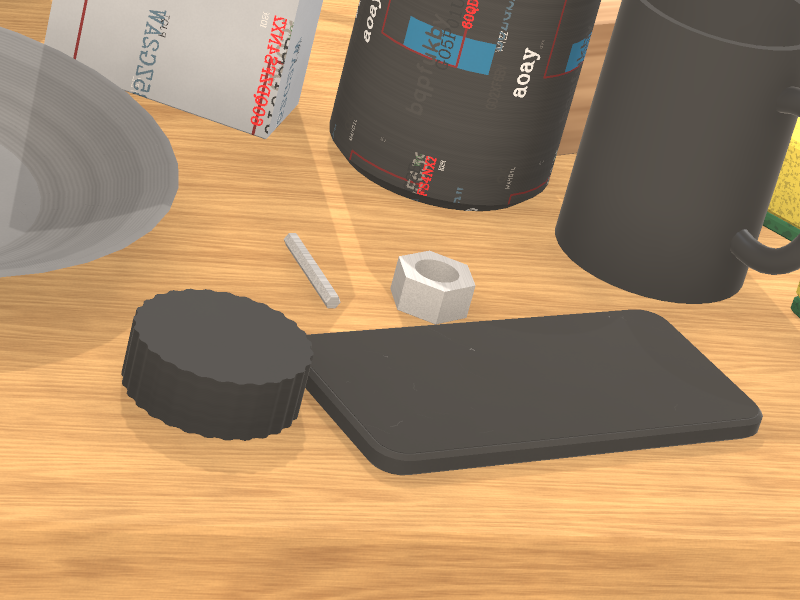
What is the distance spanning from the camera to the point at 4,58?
3.612ft

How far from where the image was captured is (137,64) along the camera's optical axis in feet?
3.735

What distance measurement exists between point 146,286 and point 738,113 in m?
0.223

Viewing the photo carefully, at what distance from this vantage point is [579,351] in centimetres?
102.7

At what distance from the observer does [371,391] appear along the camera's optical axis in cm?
96.9

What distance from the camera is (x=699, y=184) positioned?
3.519 feet

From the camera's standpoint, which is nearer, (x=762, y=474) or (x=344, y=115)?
(x=762, y=474)

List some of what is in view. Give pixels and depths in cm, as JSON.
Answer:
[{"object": "cap", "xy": [216, 364], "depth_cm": 93.4}]

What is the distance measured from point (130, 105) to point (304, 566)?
24.0 centimetres

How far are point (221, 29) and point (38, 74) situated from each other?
7.4cm

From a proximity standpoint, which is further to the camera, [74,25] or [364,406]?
[74,25]

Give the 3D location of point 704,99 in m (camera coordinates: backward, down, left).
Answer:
(-1.057, -0.072, -0.109)

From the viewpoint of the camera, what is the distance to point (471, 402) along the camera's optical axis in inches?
38.50

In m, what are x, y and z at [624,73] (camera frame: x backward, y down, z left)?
(-1.073, -0.082, -0.082)

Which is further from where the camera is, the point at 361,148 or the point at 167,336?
the point at 361,148

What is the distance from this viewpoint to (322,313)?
3.363 feet

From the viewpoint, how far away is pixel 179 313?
3.141 feet
